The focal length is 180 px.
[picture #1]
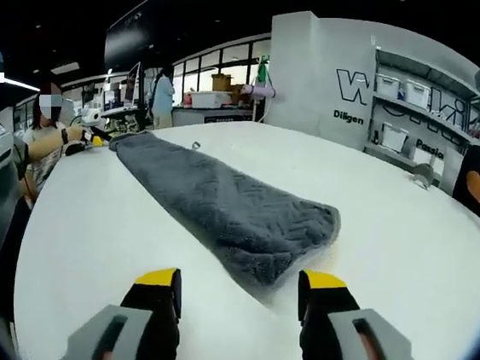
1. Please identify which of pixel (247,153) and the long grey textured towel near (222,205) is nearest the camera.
The long grey textured towel near (222,205).
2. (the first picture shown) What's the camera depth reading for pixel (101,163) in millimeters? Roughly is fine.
I'd say 397 mm.
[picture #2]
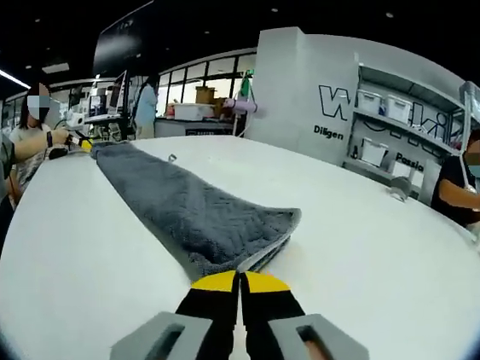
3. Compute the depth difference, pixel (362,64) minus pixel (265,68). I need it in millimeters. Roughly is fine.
I'd say -1221 mm.
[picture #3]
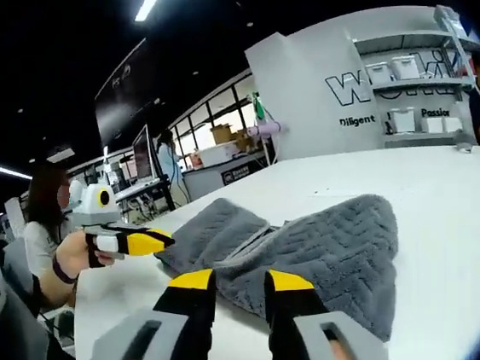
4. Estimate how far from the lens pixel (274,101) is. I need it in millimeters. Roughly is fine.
It's roughly 2642 mm from the lens.
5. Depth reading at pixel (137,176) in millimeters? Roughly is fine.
I'd estimate 934 mm.
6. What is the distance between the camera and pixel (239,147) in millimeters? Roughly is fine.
Maybe 2905 mm.
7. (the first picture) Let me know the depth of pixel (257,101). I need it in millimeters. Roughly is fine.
Around 2534 mm.
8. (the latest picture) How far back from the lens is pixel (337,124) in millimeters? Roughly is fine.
Maybe 2240 mm.
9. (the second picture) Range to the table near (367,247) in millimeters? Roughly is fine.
That's 238 mm.
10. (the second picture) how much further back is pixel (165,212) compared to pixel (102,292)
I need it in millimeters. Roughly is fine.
Estimated 121 mm.
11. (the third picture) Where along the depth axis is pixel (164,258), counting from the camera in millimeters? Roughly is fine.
It's 268 mm away.
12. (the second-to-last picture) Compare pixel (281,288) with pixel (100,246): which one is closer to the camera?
The closer one is pixel (281,288).
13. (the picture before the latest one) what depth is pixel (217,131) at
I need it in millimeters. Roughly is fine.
About 2717 mm from the camera.
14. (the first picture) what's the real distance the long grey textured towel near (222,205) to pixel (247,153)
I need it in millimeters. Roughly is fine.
Straight line: 324 mm.
